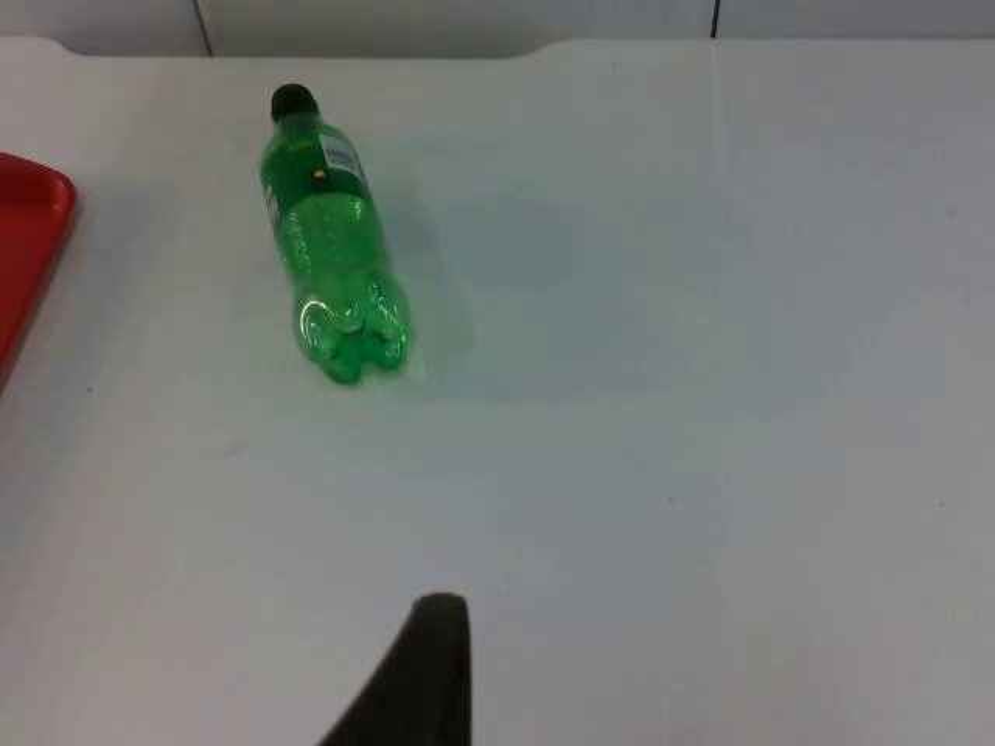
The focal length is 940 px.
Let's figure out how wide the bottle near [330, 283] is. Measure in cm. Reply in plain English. The bottle near [330, 283] is approximately 5.7 centimetres in width.
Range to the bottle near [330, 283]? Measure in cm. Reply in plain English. The distance between the camera and the bottle near [330, 283] comes out to 48.9 centimetres.
